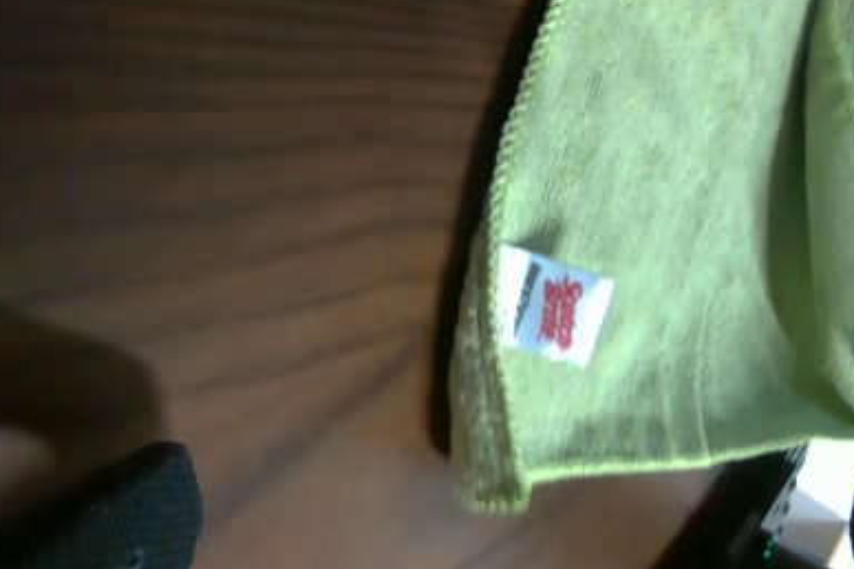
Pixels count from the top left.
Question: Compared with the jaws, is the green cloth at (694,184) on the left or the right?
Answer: Right

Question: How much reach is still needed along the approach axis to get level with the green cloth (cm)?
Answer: 15.7 centimeters

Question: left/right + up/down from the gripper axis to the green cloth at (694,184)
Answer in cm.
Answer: Right by 6.0 centimeters and down by 2.2 centimeters

